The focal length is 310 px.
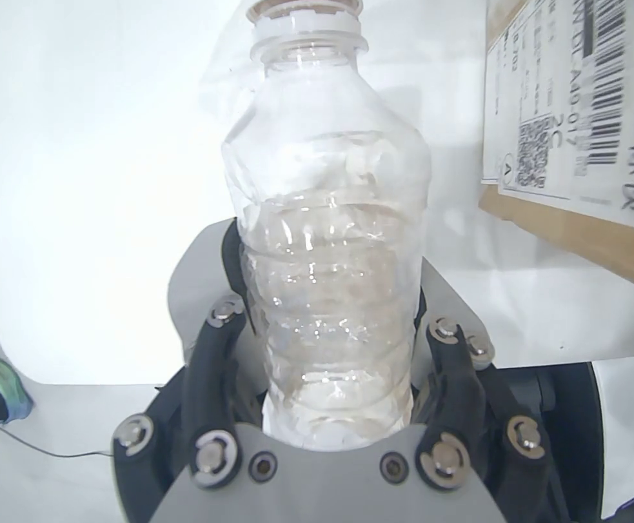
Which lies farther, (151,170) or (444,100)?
(151,170)

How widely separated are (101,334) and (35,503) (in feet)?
7.05

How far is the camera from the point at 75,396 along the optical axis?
4.062 ft

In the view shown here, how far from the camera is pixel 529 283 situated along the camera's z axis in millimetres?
207

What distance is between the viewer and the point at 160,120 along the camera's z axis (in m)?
0.22

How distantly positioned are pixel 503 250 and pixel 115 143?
0.984 ft

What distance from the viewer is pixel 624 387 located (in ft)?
1.56

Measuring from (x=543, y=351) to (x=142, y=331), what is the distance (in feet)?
1.11

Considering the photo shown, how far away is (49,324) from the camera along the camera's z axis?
0.31 m

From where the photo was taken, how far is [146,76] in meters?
0.22

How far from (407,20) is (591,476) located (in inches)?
32.34

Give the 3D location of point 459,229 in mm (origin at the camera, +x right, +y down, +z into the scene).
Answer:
(98, -22, 207)

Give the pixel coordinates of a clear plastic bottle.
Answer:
(329,164)

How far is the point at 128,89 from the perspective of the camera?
0.728 ft

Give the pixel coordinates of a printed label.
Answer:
(574, 75)

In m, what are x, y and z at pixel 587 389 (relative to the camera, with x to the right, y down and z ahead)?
(0.476, 0.226, 0.503)

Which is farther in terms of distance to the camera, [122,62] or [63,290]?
[63,290]

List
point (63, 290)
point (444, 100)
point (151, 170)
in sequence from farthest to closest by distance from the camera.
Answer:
point (63, 290) > point (151, 170) > point (444, 100)

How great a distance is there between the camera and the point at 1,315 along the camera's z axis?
0.33 m
